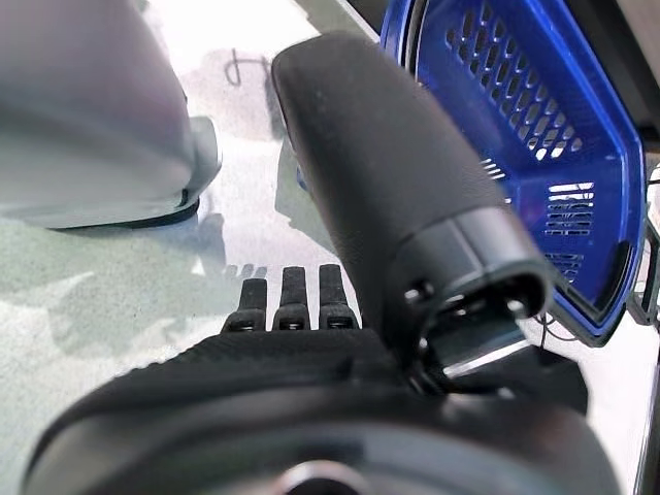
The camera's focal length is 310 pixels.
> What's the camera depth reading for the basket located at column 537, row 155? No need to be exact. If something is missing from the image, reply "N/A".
0.52 m
